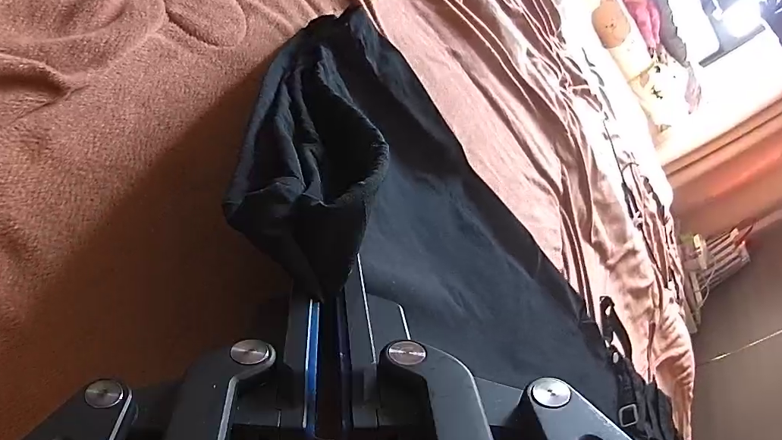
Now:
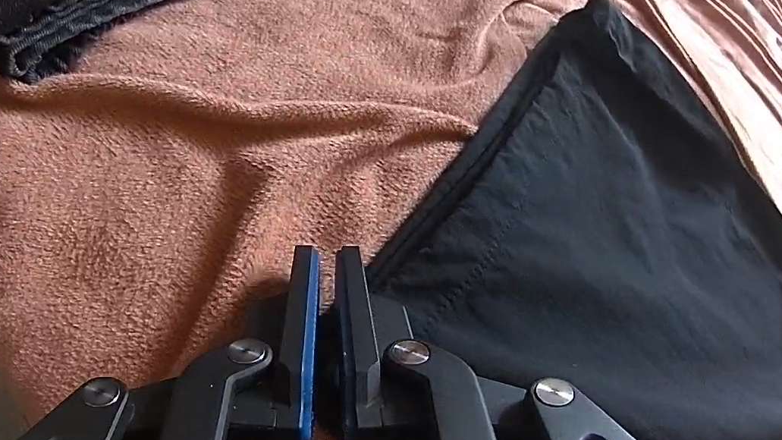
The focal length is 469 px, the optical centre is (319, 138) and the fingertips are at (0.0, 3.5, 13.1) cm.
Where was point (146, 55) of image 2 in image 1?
out of view
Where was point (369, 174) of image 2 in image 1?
out of view
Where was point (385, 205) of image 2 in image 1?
out of view
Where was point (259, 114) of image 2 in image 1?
out of view
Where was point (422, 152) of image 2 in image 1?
[1, 97]
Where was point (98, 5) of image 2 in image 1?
out of view
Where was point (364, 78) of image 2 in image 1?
out of view
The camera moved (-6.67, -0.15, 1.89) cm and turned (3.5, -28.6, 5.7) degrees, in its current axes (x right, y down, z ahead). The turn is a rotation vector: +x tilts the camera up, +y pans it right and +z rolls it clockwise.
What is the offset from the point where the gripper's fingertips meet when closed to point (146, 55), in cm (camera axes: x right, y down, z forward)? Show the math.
Match in image 1: out of view, so can't triangulate
Depth by eye ≈ 14.8 cm
Right of the camera ≈ -5.8 cm
Down from the camera ≈ -2.8 cm
From the fingertips = (right, down, depth) - fingertips = (-5.8, -2.8, 14.8) - (0.0, 3.5, 13.1) = (-5.8, -6.3, 1.7) cm
Is that point where the fingertips would close? no
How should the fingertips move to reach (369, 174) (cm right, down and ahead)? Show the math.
Match in image 1: out of view, so can't triangulate
Depth by eye ≈ 14.5 cm
Right of the camera = (x - centre x) * depth / focal length = (369 - 319) * 14.5 / 469 = 1.5 cm
Down from the camera = (y - centre y) * depth / focal length = (174 - 138) * 14.5 / 469 = 1.1 cm
From the fingertips = (right, down, depth) - fingertips = (1.5, 1.1, 14.5) - (0.0, 3.5, 13.1) = (1.5, -2.4, 1.4) cm
Is that point where the fingertips would close? no
